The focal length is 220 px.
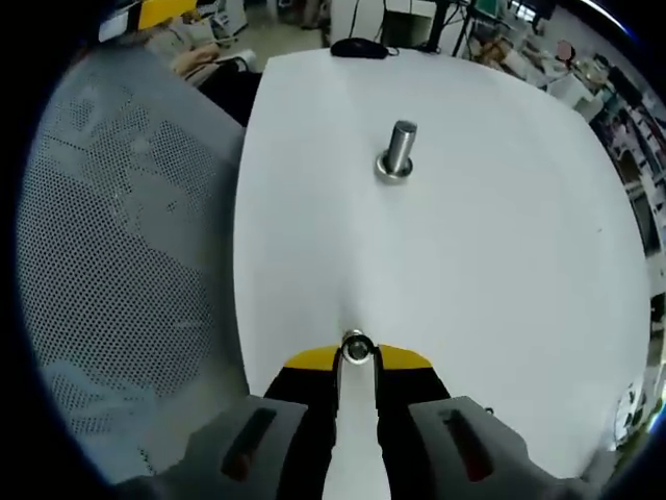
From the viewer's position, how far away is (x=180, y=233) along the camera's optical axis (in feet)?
0.549

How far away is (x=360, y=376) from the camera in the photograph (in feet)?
0.528

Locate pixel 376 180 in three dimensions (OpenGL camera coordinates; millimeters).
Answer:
(29, 71, -216)

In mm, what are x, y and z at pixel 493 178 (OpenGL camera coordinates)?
(186, 91, -226)

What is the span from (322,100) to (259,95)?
0.372ft

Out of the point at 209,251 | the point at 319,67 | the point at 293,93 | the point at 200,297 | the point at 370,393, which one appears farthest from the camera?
the point at 319,67

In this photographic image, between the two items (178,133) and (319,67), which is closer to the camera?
(178,133)

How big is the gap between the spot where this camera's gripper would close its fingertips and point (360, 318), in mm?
48

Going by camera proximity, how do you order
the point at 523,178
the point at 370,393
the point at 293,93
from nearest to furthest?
the point at 370,393 → the point at 523,178 → the point at 293,93

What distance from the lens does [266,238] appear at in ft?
0.640

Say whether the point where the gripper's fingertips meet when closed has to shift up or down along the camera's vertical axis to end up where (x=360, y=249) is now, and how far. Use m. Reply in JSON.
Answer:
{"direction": "up", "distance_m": 0.056}

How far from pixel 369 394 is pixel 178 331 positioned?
0.180 m

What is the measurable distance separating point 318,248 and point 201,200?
143 millimetres

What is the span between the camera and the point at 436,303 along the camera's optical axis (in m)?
0.180

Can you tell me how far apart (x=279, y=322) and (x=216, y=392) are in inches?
4.38

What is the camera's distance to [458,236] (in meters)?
0.200

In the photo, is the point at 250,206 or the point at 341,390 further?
the point at 250,206

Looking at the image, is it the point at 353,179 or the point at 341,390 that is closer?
the point at 341,390

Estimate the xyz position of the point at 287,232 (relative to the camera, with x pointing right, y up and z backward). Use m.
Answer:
(-0.055, 0.016, -0.197)

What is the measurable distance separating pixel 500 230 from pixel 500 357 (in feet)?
0.452

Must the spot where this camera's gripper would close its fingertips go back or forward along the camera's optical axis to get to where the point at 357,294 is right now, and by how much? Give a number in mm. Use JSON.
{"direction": "forward", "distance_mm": 54}

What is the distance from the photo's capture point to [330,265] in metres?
0.189

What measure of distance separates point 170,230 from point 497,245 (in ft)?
1.088

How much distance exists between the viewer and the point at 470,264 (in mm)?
192

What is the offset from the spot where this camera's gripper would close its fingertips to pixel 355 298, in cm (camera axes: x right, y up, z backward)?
(-0.5, 1.5, -5.3)

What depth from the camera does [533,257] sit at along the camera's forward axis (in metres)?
0.196

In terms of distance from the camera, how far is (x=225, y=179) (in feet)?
0.741
